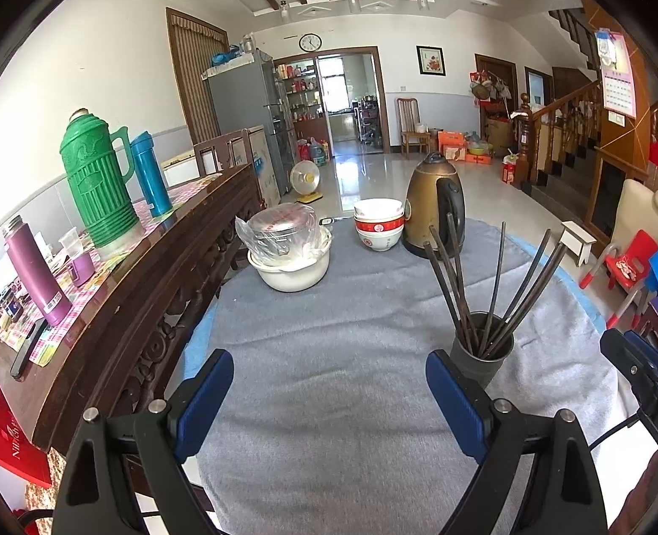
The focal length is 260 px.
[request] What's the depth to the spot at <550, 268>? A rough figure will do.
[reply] 22 cm
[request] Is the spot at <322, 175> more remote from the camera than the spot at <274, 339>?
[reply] yes
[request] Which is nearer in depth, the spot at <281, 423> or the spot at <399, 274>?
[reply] the spot at <281, 423>
